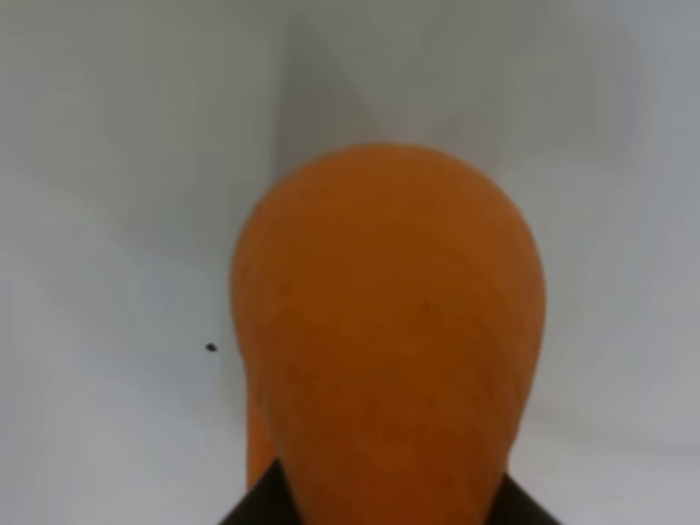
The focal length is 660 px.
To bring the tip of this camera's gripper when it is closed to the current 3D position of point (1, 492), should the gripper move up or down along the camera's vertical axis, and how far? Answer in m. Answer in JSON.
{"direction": "down", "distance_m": 0.025}

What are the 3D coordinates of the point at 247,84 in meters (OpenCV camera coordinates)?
(-0.021, -0.036, 0.135)

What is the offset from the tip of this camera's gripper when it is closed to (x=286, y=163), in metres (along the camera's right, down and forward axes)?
(-0.016, -0.051, 0.018)

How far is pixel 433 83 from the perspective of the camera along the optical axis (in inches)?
5.20

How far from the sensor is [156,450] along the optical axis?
10.4 centimetres

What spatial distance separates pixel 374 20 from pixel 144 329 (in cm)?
8.2

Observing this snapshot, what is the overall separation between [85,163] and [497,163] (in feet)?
0.28

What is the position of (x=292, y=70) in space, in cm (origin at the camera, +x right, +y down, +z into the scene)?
(-1.2, -3.8, 13.3)

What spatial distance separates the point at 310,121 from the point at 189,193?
0.03 m

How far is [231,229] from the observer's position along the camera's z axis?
142 millimetres

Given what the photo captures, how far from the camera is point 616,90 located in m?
0.13

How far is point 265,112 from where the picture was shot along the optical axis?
136 mm

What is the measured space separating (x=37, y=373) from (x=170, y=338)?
0.106ft

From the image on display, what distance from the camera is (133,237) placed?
14.4 centimetres

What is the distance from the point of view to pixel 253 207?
141 mm

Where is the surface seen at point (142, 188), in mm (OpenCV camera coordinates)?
(-44, -16, 141)

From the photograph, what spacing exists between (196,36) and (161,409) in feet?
0.24

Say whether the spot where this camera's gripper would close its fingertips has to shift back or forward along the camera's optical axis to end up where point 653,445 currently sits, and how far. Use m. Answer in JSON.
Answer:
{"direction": "back", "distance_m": 0.026}

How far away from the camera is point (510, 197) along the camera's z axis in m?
0.14

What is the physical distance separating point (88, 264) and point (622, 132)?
4.50 inches

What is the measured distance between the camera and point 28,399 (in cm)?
15.4

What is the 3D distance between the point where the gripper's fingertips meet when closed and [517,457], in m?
0.05
